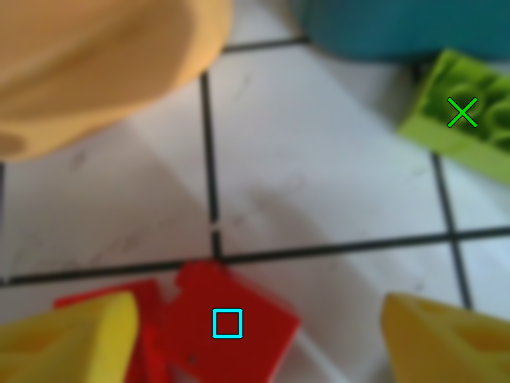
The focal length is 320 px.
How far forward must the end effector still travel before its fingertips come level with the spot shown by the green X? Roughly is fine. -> approximately 55 mm
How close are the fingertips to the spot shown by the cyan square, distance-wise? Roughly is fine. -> approximately 13 mm
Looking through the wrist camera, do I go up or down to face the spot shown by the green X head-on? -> up
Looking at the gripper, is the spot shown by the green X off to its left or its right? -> right
